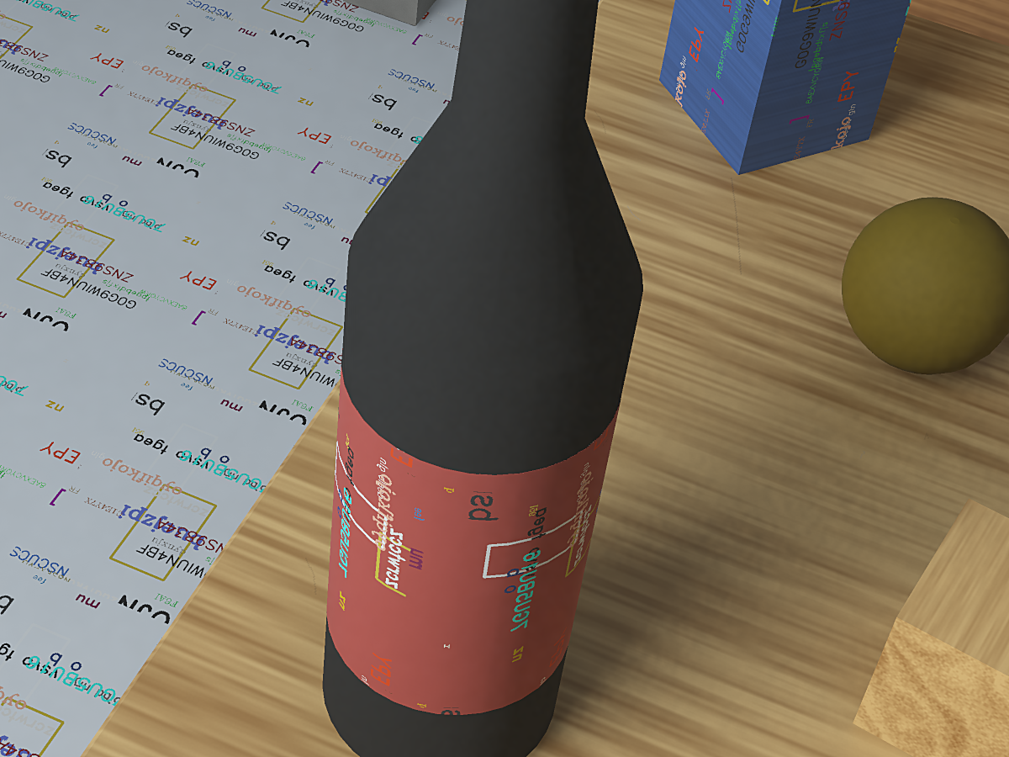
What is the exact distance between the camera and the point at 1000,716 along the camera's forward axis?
0.603m

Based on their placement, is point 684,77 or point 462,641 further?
point 684,77

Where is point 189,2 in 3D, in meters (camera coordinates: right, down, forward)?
(-0.305, -0.363, 1.904)

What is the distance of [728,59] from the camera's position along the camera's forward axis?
80.9cm

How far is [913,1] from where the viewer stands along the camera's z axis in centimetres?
110.9

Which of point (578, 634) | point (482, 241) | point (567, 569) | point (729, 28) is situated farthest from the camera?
point (729, 28)

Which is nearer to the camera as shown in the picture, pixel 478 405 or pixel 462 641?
pixel 478 405

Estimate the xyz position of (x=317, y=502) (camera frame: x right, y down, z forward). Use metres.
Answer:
(-0.065, 0.043, 0.684)

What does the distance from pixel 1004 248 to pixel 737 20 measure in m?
0.150

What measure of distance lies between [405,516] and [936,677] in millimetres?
190

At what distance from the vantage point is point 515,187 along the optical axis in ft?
1.503

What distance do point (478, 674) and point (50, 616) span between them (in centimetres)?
89.4

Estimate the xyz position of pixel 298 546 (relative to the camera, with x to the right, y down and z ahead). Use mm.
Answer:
(-70, 57, 671)

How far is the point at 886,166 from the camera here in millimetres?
842

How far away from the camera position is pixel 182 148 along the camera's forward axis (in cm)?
175.8

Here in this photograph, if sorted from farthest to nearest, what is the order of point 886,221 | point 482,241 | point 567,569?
point 886,221
point 567,569
point 482,241

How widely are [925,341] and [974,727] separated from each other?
0.531ft

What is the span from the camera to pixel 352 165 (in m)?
1.766

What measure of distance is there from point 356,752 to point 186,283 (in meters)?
1.068

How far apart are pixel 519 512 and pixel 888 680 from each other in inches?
6.62

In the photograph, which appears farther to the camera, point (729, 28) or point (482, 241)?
point (729, 28)

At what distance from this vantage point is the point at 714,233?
801 mm

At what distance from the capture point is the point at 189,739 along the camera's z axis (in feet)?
2.016
